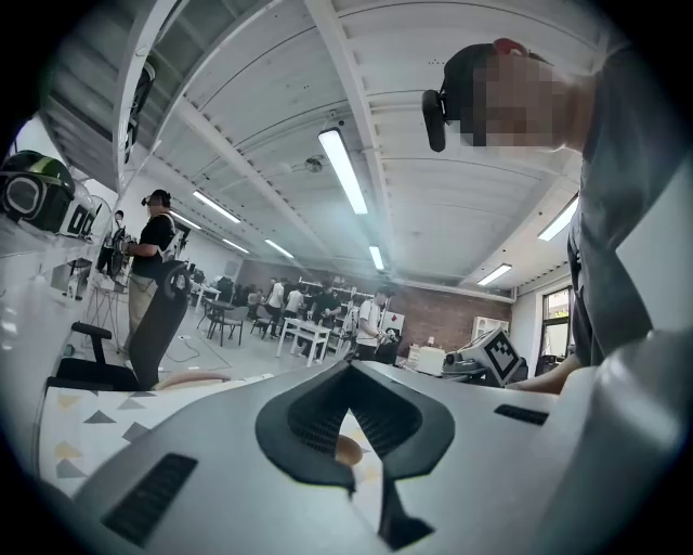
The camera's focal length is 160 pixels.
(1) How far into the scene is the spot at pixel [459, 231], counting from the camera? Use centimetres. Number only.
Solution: 241.3
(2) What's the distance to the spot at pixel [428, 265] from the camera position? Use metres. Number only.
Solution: 3.940
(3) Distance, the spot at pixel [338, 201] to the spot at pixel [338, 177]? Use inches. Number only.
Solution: 39.2
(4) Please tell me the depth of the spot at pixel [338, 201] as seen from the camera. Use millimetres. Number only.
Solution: 2622
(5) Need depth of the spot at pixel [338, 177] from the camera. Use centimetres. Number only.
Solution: 164.4
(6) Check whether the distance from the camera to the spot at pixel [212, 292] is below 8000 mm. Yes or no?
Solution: yes
